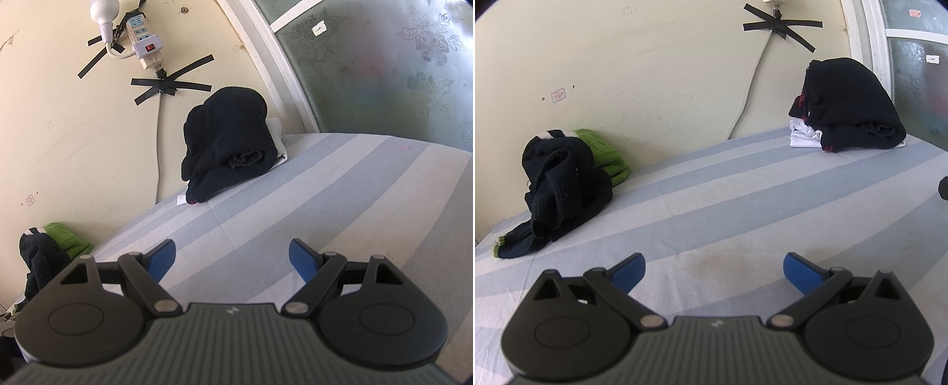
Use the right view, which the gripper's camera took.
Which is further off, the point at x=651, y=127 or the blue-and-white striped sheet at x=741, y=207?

the point at x=651, y=127

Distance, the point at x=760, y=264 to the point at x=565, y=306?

0.136m

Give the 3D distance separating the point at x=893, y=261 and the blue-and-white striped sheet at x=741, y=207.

0.154m

